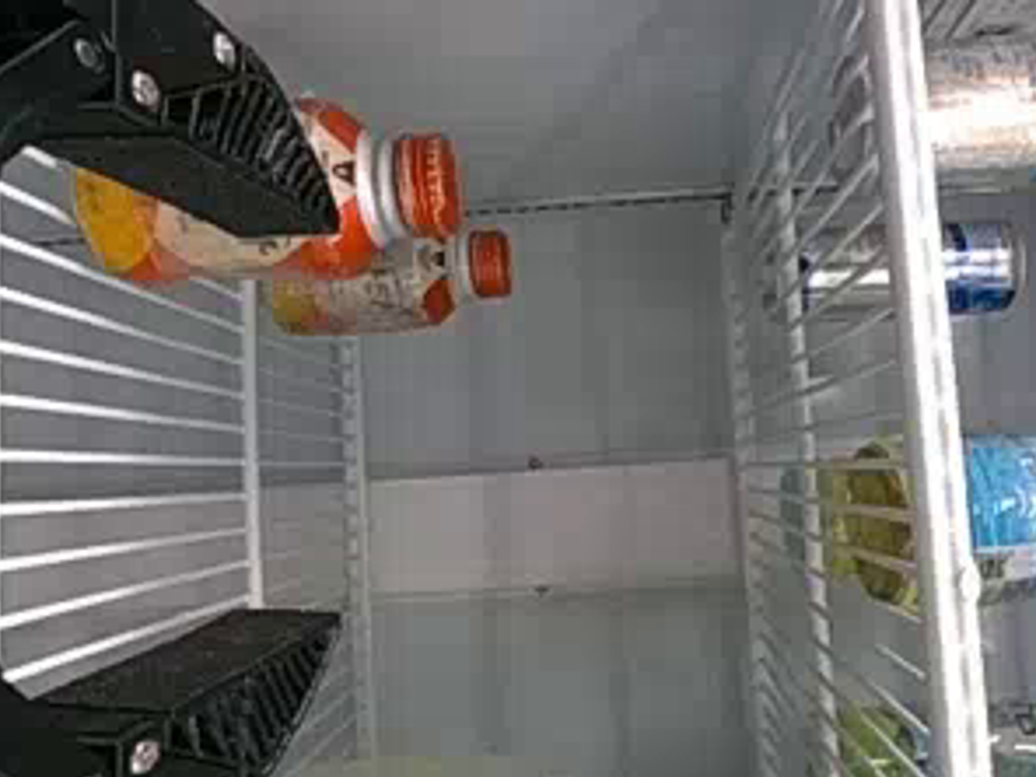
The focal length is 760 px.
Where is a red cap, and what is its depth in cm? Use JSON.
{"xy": [428, 176], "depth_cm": 27.7}
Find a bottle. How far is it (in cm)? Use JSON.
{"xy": [428, 271], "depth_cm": 40.2}
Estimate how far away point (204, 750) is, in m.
0.127
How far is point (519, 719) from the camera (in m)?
0.555
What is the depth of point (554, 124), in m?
0.431
